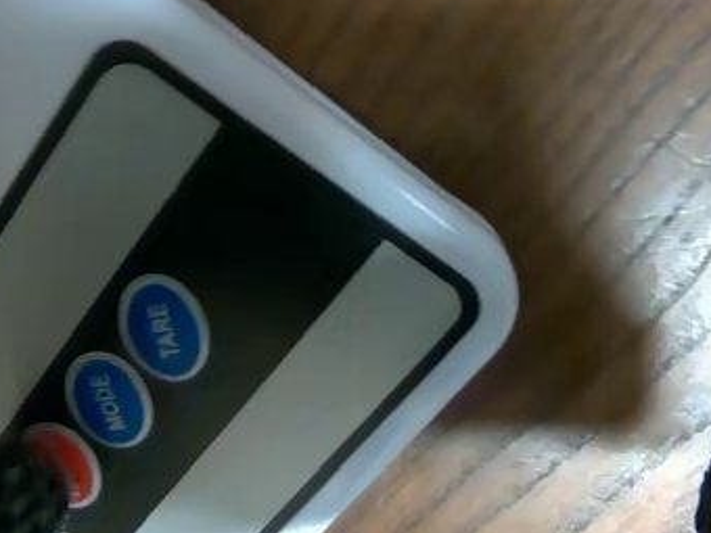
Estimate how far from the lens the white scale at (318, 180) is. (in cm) 7.9
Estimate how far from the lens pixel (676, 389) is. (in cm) 10.5
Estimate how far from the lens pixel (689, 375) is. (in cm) 10.4
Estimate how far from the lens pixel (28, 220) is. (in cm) 8.1
